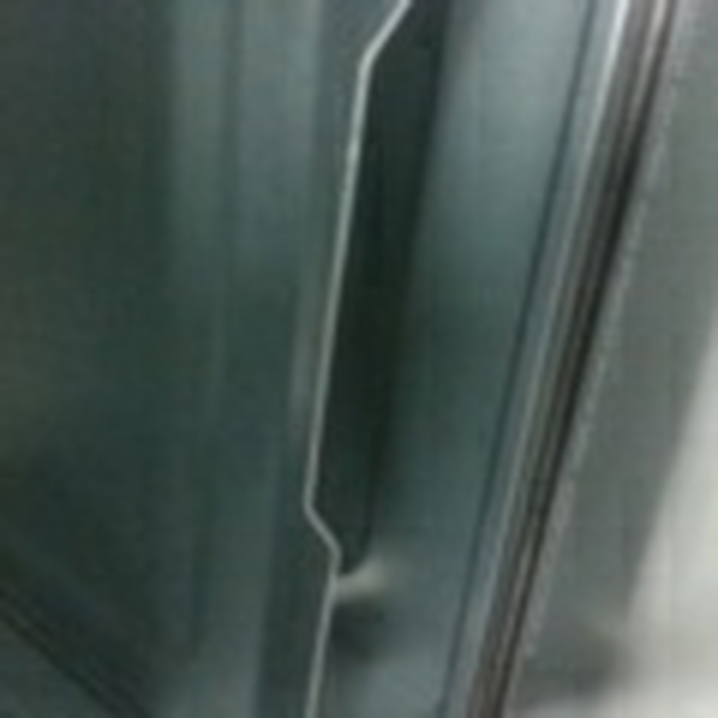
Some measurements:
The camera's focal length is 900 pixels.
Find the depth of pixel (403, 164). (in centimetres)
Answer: 22.6 cm
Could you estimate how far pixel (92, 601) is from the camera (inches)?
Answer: 10.0 in
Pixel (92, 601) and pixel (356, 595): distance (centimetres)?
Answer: 7.5 cm
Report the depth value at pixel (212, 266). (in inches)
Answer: 7.5 in
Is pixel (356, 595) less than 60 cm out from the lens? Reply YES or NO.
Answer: YES
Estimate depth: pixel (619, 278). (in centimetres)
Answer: 21.1 cm
